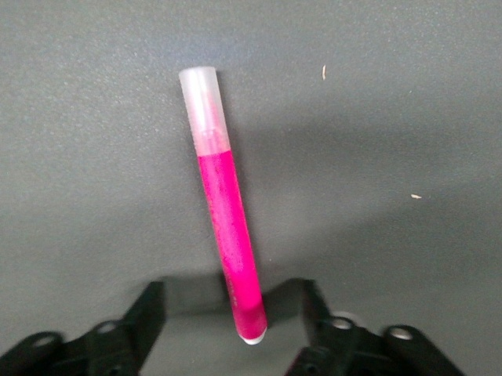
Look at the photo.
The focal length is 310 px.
<question>Work out how the tool tip must move in its own frame to touch the pink marker located at (223, 235). Tell me briefly.</question>
<answer>0.3 cm to the left, 4.5 cm up and 2.3 cm back, gripper frame.</answer>
